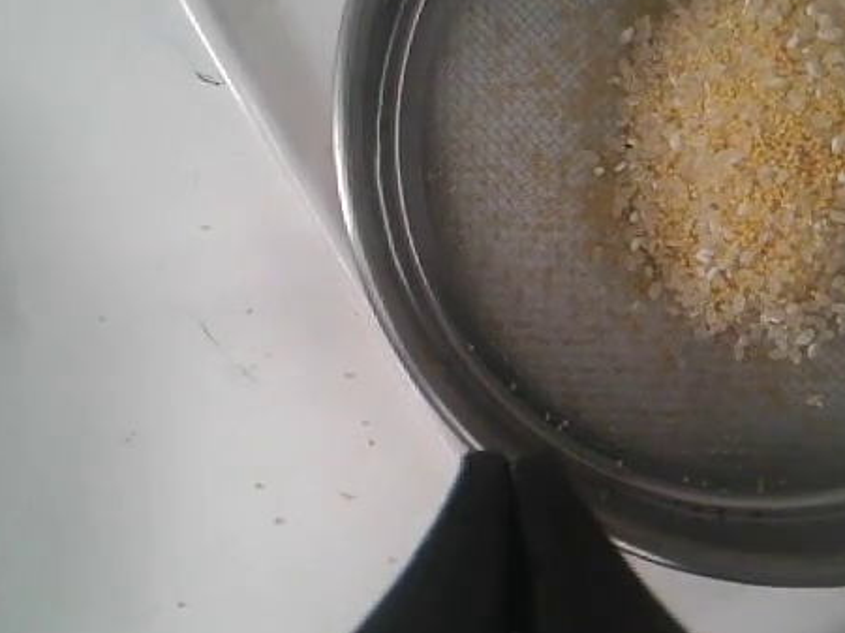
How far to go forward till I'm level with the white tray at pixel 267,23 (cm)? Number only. 16.6
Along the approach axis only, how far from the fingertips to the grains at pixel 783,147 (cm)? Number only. 13.2
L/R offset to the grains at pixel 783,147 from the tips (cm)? 7.1 to the right
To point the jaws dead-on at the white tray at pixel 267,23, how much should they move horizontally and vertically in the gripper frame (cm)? 6.6 to the left / 4.6 up
